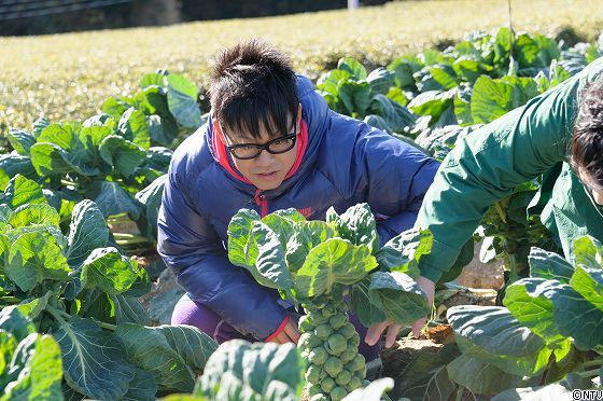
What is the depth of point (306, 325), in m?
2.344
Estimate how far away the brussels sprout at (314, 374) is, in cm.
230.3
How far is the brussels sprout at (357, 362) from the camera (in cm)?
233.0
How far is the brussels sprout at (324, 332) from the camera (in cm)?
229.9
